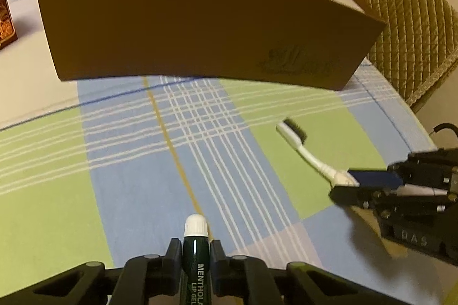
Ignore everything else; how wide is the white cap seen at (196, 225)? I need it in centimetres.

1.4 centimetres

In this image, which is closer: the brown cardboard box seen at (252, 16) or the white brush seen at (289, 130)?
[A] the white brush
[B] the brown cardboard box

B

